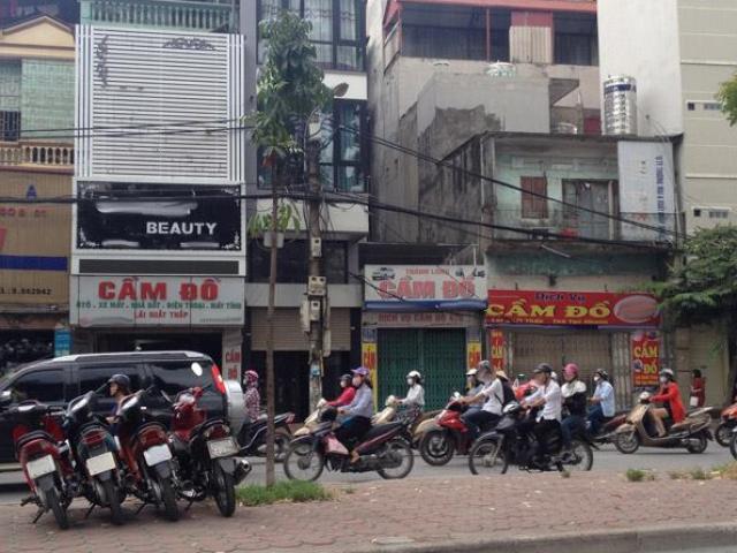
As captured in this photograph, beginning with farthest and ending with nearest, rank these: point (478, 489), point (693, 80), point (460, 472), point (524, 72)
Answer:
point (524, 72)
point (693, 80)
point (460, 472)
point (478, 489)

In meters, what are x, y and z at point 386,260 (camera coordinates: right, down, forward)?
(0.49, -0.43, 25.20)

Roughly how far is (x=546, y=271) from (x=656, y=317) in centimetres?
326

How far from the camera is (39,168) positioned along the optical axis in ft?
72.6

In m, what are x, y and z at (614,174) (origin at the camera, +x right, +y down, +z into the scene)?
(6.77, -2.81, 25.39)

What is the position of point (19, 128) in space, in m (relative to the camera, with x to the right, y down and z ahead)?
(-8.80, -3.73, 23.20)

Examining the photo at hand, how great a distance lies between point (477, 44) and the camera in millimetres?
34094

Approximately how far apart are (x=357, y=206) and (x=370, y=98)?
13.3 meters

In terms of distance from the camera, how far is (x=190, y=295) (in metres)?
21.7

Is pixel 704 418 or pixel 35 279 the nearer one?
pixel 704 418

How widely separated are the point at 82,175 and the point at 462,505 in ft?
50.9

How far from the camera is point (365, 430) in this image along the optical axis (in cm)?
1245

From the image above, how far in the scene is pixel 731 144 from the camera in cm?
2545

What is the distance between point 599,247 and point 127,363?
49.4 feet

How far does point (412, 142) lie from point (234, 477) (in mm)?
22597

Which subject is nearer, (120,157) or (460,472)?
(460,472)

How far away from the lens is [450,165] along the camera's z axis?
2680 centimetres

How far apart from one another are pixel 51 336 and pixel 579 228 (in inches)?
546

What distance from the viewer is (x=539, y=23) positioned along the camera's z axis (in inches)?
1318

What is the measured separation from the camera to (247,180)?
22.9 meters

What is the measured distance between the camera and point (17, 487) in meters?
13.1

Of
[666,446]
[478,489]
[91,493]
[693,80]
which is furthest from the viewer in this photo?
[693,80]
